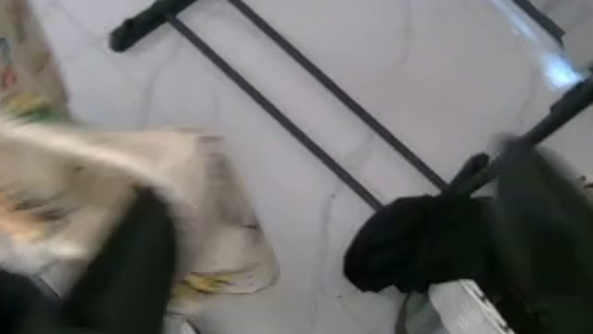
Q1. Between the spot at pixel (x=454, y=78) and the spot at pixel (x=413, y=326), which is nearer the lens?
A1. spot at pixel (x=413, y=326)

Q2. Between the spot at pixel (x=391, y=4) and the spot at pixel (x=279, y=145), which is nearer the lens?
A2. spot at pixel (x=279, y=145)

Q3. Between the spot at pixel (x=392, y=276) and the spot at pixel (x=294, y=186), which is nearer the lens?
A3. spot at pixel (x=392, y=276)

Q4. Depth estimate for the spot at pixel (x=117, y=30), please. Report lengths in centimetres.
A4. 114.5

